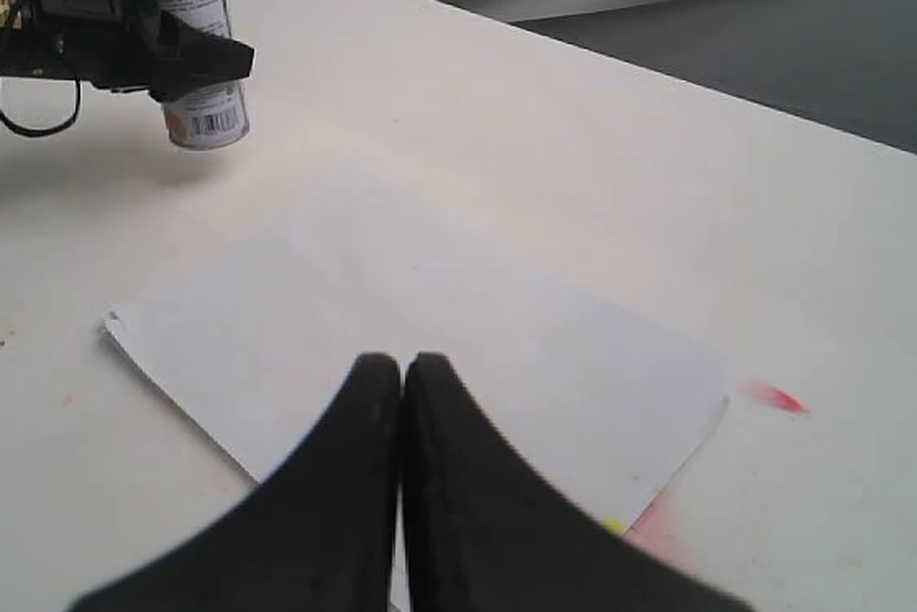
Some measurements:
With respect to the gripper tips, the lateral displacement of the paper located at (601, 396) is 4.6 in right.
